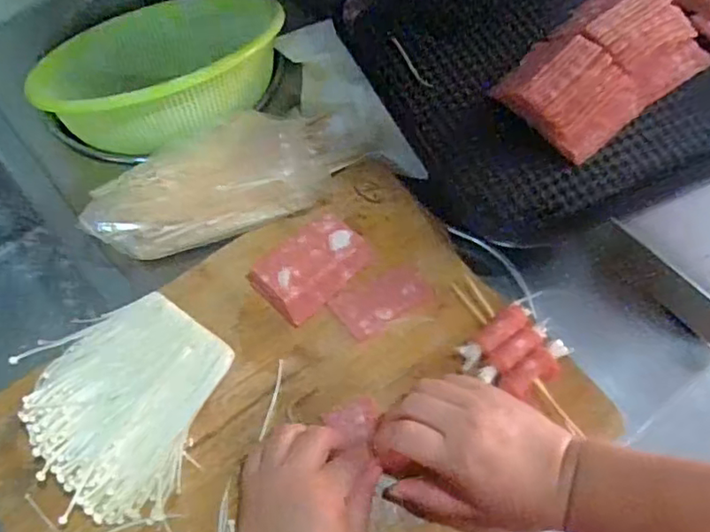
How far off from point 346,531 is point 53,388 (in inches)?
8.73

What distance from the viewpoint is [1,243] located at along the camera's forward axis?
784 millimetres

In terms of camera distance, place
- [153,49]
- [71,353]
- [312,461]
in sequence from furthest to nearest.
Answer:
[153,49]
[71,353]
[312,461]

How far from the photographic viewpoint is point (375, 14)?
1.816ft

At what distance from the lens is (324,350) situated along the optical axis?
1.498ft

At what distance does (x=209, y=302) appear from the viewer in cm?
48.2

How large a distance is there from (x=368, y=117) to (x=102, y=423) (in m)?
0.343

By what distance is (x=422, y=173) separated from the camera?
53.4 centimetres

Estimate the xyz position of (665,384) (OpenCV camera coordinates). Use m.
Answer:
(0.253, 0.097, 0.514)

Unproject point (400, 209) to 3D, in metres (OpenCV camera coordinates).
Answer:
(0.038, -0.049, 0.527)

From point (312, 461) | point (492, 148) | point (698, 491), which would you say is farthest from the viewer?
point (492, 148)

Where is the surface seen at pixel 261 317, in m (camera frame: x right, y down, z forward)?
(-0.074, 0.040, 0.469)

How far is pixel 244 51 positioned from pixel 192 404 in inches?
13.20

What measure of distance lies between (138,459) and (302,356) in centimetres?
13.5

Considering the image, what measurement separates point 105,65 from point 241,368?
35.2 centimetres

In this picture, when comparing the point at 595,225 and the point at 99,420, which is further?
the point at 595,225

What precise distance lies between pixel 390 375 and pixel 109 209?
0.256 metres

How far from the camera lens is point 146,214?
48.1cm

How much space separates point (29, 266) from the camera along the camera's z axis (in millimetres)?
777

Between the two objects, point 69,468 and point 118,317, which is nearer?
point 69,468

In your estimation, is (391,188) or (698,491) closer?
(698,491)

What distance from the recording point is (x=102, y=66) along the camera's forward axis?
1.933 ft

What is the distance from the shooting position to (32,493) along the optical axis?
40.8 centimetres
